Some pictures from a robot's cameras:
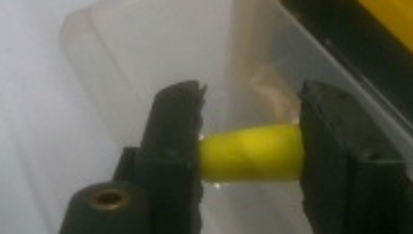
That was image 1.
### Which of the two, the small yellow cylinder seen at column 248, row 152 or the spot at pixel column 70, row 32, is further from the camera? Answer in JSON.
{"result": "spot at pixel column 70, row 32"}

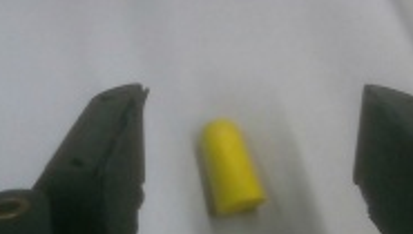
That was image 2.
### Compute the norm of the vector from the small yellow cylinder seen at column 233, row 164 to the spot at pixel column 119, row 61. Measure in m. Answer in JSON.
{"result_m": 0.049}

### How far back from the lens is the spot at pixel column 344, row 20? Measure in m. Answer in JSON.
{"result_m": 0.150}

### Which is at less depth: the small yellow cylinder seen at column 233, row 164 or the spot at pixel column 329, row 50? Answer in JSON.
{"result": "small yellow cylinder seen at column 233, row 164"}

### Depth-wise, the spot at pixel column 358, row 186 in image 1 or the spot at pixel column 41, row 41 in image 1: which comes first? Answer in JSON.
{"result": "spot at pixel column 358, row 186 in image 1"}

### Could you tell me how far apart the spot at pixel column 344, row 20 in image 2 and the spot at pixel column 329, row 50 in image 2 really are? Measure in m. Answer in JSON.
{"result_m": 0.012}

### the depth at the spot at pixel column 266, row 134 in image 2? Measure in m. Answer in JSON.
{"result_m": 0.138}

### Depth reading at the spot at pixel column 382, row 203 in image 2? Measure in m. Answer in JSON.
{"result_m": 0.088}

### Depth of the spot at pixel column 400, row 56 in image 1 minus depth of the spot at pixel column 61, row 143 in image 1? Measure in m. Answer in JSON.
{"result_m": -0.077}

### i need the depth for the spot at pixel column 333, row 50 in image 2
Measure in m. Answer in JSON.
{"result_m": 0.146}

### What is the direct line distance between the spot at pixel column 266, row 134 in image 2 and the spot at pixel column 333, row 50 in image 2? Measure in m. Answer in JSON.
{"result_m": 0.034}

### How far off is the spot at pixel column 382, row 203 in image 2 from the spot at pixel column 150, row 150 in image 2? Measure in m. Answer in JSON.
{"result_m": 0.068}

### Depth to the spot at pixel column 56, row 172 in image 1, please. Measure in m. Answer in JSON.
{"result_m": 0.249}

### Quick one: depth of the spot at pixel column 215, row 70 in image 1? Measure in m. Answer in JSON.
{"result_m": 0.237}

